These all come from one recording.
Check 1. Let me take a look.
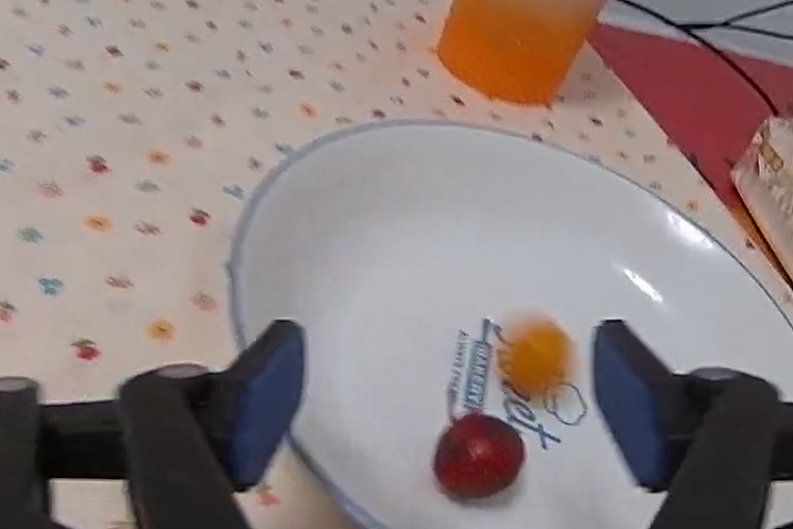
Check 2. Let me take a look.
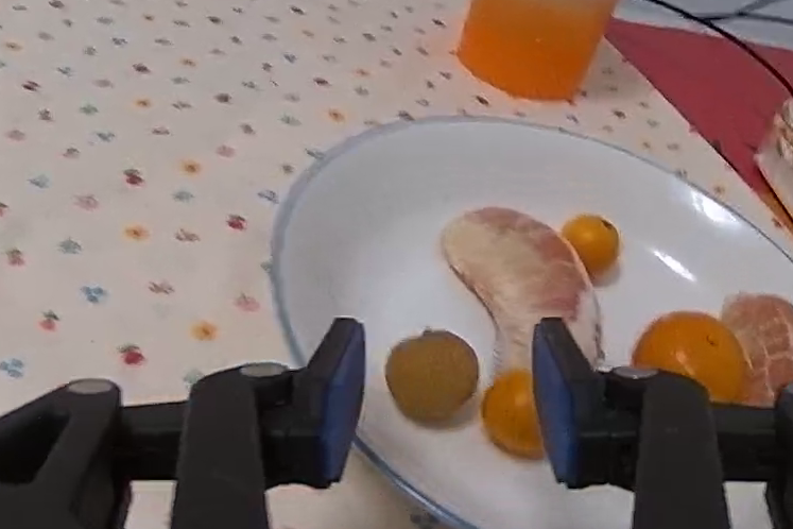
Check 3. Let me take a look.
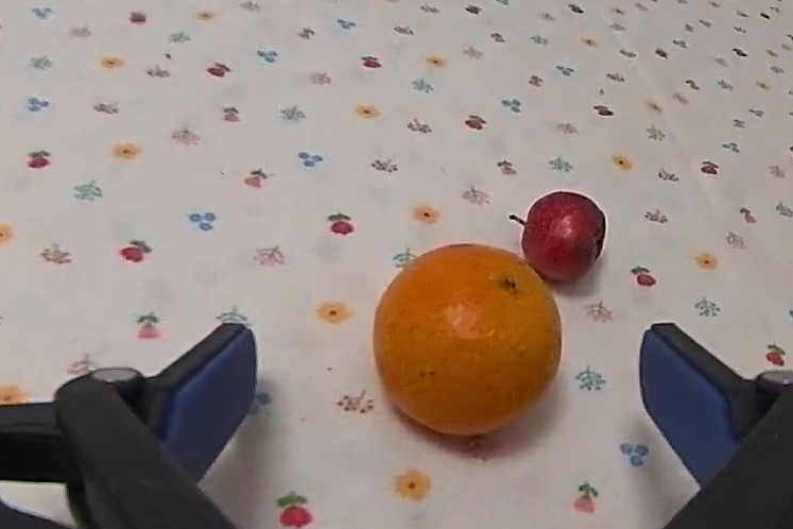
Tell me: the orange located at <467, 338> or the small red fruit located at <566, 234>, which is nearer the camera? orange
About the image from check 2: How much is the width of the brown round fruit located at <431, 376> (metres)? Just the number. 0.026
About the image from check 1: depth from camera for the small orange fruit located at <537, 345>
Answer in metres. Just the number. 0.250
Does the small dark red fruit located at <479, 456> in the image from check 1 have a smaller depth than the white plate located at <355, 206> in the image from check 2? Yes
